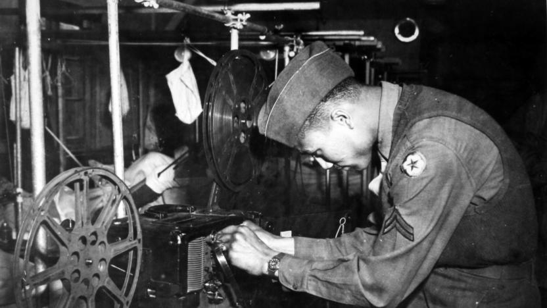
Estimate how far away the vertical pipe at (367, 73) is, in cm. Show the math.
Edges: (367, 59), (367, 84)
Real size ≈ 31.5 cm
Size in the image = 84 - 59 = 25 px
Focal length ≈ 460 px
Depth = focal length × real size / size in the image = 460 × 31.5 / 25 = 579.6 cm
